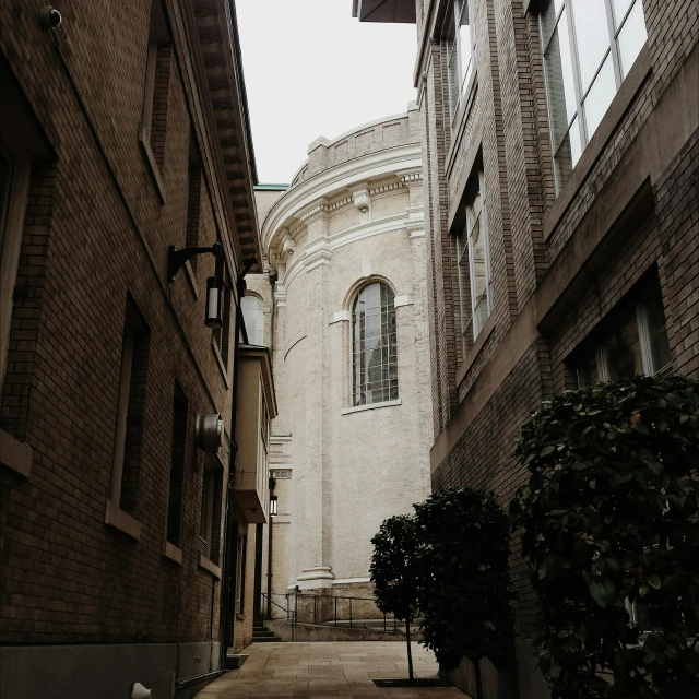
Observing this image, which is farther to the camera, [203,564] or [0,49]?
[203,564]

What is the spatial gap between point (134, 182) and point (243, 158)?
677cm

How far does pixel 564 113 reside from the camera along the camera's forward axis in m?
9.51

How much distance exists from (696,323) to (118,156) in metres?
4.97

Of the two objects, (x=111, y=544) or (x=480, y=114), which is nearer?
(x=111, y=544)

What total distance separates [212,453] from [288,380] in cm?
2122

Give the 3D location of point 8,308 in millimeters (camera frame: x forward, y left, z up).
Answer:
(5473, 2141, 257)

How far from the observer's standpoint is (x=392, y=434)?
29.4 m

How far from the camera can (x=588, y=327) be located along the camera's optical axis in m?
7.96

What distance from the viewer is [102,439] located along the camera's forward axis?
282 inches

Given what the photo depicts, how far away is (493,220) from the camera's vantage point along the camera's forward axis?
11477 mm

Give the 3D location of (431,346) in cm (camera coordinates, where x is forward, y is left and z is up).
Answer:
(1686, -159, 5)

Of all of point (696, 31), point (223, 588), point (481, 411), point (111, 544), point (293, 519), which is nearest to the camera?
point (696, 31)

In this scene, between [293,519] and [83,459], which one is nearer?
[83,459]

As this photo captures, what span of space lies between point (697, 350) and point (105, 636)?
200 inches

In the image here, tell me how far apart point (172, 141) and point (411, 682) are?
27.5 ft

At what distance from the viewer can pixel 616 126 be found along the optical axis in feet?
24.3

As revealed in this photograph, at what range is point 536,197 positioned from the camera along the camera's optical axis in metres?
9.75

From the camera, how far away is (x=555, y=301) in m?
8.48

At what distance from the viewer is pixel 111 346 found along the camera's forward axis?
7520mm

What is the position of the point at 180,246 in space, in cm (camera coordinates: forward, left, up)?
(1125, 218, 133)

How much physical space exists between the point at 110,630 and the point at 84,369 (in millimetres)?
2301

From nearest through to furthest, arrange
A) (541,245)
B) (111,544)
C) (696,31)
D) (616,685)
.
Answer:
(616,685)
(696,31)
(111,544)
(541,245)
